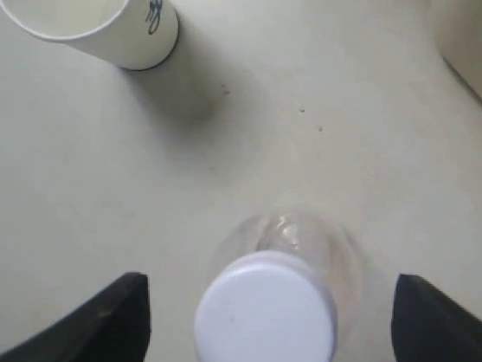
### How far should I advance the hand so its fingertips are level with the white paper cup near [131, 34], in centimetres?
approximately 13.6 centimetres

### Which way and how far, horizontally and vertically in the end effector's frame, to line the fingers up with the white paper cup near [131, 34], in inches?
2.8 inches left, then 2.7 inches up

